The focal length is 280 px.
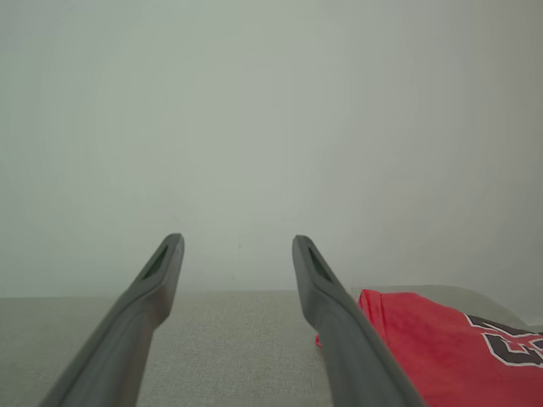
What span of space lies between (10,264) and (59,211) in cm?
28.1

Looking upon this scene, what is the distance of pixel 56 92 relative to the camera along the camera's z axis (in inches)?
25.77

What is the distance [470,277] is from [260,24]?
75.2 centimetres

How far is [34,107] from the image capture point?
2.175ft

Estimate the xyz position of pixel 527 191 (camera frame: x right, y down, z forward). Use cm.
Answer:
(55.0, -2.5, 64.0)

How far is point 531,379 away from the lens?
0.774 ft

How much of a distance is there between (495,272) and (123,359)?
0.848 metres

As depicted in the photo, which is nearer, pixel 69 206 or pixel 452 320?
pixel 452 320

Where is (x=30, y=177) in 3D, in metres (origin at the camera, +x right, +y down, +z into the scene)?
(-0.667, -0.074, 0.699)

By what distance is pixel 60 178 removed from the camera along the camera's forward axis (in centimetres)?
69.5

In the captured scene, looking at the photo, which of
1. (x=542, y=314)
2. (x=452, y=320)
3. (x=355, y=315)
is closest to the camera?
(x=355, y=315)

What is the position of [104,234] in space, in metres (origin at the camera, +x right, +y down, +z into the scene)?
(-0.461, 0.085, 0.718)

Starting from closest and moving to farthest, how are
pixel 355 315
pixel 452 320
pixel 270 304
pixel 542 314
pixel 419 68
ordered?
pixel 355 315 < pixel 452 320 < pixel 270 304 < pixel 419 68 < pixel 542 314

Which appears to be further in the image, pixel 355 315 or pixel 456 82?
pixel 456 82

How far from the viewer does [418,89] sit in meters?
0.617

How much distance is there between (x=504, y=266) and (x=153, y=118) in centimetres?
90.1

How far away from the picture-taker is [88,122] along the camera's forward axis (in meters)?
0.664

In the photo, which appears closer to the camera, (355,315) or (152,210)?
(355,315)

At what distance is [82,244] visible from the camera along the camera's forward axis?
28.65 inches

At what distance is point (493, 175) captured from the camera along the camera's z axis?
0.639 metres

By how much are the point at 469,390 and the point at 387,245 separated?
462 millimetres

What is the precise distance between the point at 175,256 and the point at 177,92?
25.15 inches

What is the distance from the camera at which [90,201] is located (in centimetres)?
70.3
